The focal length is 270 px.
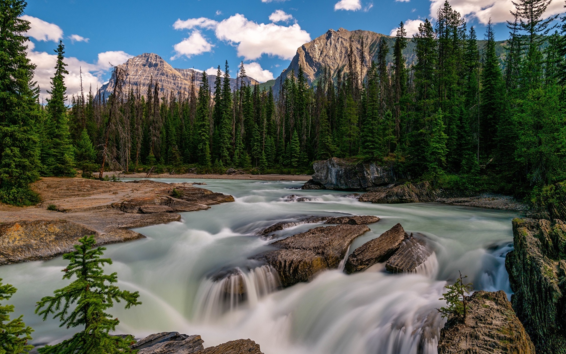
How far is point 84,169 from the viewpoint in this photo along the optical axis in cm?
3116

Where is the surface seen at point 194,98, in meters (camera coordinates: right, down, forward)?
(-23.19, -20.25, 68.31)

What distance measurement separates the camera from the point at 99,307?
8.42 feet

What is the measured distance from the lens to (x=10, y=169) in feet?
46.3

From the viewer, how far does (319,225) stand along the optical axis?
12776 millimetres

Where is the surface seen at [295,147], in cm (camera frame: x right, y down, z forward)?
(217, -556, 4992)

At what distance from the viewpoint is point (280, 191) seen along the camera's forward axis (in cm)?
2818

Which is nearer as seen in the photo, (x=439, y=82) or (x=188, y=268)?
(x=188, y=268)

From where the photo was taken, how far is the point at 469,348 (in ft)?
14.1

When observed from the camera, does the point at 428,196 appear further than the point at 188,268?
Yes

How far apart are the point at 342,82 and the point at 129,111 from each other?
47496 millimetres

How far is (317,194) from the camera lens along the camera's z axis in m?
25.6

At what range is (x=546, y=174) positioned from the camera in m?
17.0

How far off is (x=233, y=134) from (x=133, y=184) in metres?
31.8

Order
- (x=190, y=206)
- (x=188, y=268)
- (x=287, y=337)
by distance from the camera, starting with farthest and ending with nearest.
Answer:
(x=190, y=206) > (x=188, y=268) > (x=287, y=337)

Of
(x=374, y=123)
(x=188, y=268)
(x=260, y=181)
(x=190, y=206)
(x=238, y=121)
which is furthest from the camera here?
(x=238, y=121)

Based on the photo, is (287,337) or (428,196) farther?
(428,196)

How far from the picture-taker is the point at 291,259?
27.9 feet

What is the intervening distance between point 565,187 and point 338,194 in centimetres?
1461

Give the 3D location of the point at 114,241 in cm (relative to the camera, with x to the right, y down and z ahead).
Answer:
(-680, 259, 1052)

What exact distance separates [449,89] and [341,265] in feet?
98.7

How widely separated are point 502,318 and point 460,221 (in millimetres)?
11434

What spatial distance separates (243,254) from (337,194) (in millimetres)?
17476
